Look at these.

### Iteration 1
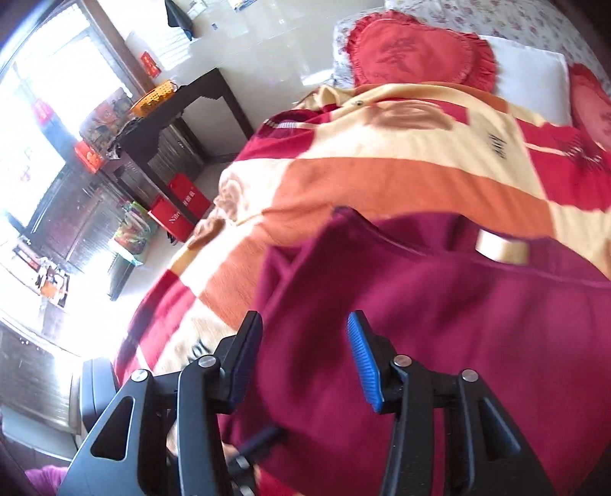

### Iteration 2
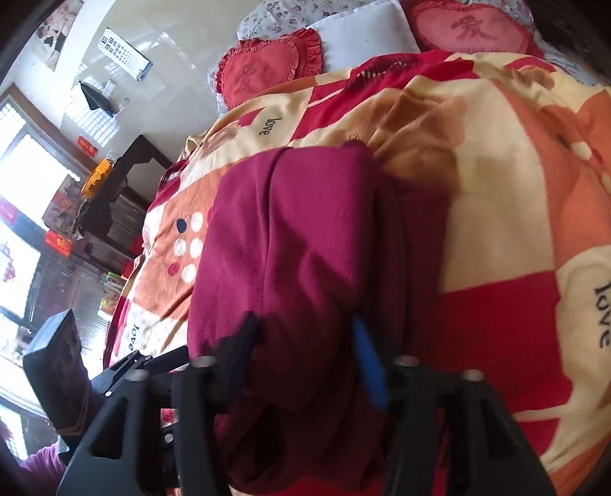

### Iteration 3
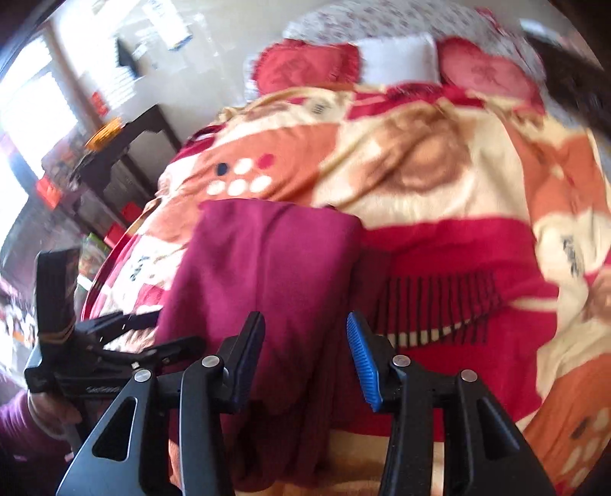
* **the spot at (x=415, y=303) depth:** 183 millimetres
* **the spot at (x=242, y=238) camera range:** 226 millimetres
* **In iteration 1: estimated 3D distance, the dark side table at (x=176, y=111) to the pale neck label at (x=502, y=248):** 1540 millimetres
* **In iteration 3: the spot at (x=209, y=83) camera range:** 1125 millimetres
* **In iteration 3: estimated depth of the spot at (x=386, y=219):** 241 millimetres
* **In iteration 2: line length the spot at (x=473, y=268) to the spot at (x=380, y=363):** 105 millimetres
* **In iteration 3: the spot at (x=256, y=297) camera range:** 182 millimetres
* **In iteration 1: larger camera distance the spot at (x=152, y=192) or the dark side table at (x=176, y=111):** the spot at (x=152, y=192)
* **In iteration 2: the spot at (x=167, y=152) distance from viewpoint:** 1493 millimetres
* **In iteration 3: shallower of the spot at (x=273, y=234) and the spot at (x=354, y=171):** the spot at (x=273, y=234)
